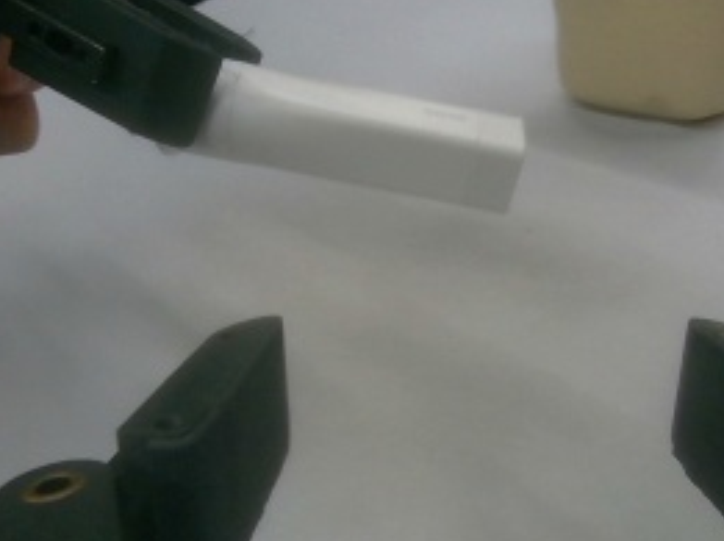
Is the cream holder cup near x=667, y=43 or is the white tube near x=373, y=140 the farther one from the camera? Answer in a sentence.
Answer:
It's the cream holder cup.
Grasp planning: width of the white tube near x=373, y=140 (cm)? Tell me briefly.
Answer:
2.2 cm, roughly.
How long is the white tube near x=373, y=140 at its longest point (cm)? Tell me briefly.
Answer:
7.5 cm end to end.
